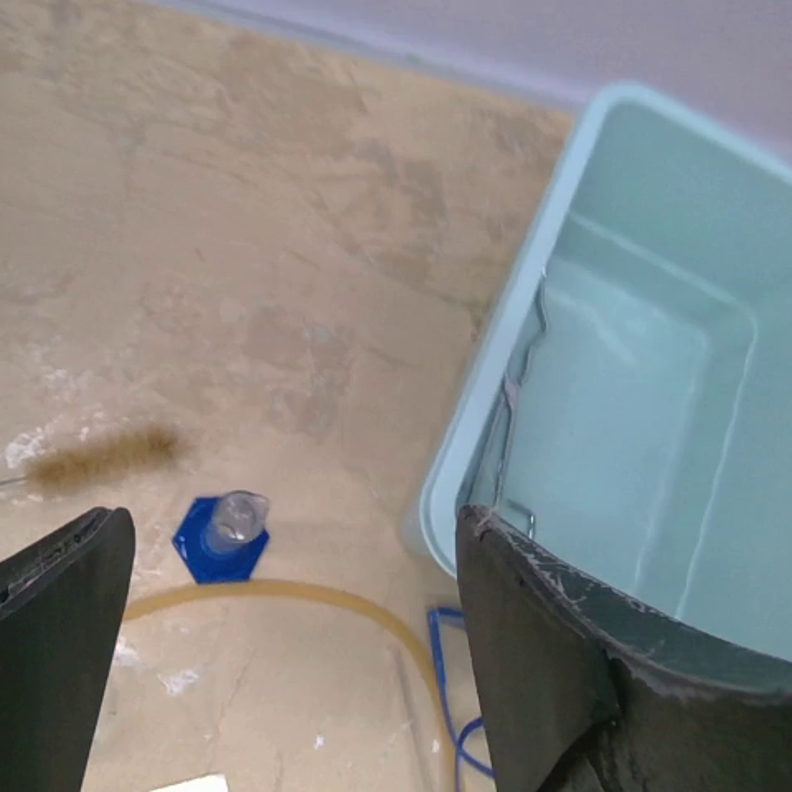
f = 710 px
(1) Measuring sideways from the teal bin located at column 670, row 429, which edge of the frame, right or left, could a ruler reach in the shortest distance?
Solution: right
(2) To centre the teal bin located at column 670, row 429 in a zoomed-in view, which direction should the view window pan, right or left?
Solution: right
